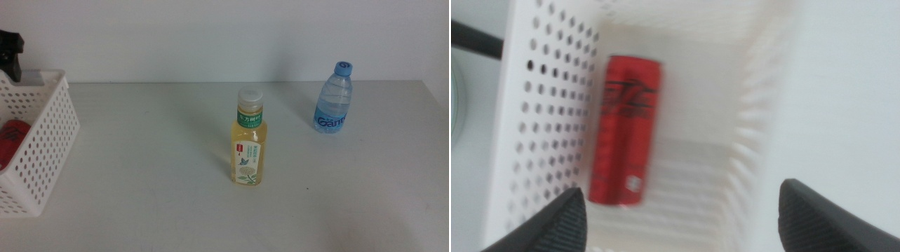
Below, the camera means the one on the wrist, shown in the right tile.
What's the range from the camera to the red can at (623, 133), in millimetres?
269 millimetres
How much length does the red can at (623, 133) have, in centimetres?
12.6 centimetres
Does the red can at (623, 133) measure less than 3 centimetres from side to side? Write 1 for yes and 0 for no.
0
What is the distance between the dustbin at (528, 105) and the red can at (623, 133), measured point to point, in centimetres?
7.5 centimetres
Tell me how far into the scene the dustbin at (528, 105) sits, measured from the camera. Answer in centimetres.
23.2 centimetres
